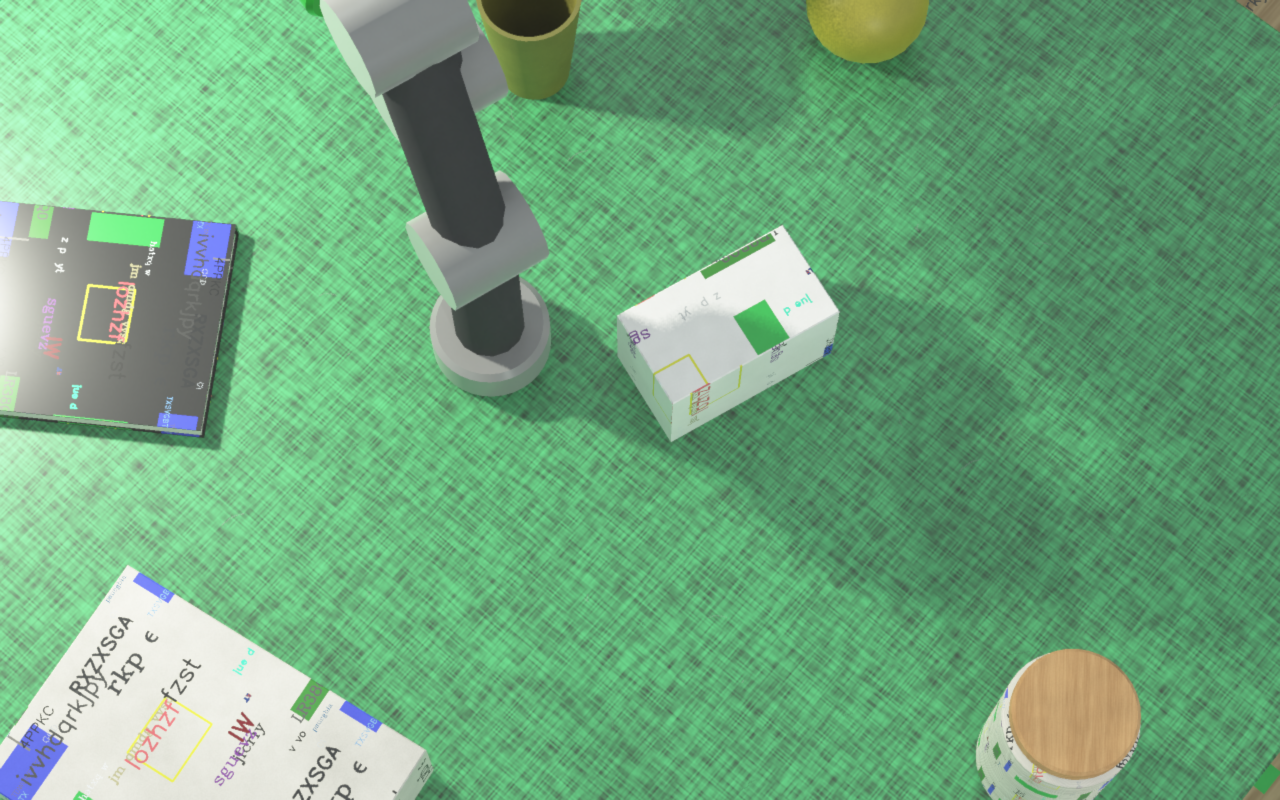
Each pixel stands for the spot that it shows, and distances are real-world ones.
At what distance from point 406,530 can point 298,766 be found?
182 millimetres

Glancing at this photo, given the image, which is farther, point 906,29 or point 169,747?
point 906,29

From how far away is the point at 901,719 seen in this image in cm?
158.1

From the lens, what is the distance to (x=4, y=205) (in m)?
1.676

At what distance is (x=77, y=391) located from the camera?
1.634 metres

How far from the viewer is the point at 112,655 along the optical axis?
1530 millimetres

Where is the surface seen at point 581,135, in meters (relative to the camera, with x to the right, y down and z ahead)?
(-0.039, -0.177, 1.711)

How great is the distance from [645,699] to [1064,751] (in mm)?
279

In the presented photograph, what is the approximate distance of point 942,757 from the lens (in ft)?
5.162

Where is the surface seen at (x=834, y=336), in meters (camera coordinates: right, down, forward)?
(0.124, -0.040, 1.631)

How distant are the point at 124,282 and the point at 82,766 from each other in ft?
1.078

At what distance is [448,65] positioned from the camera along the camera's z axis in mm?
1365

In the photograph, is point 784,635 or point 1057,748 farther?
point 784,635

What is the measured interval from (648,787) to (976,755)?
20.1 cm

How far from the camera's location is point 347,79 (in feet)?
5.655

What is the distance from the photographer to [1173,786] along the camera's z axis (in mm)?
1568

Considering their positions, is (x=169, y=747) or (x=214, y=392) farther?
(x=214, y=392)
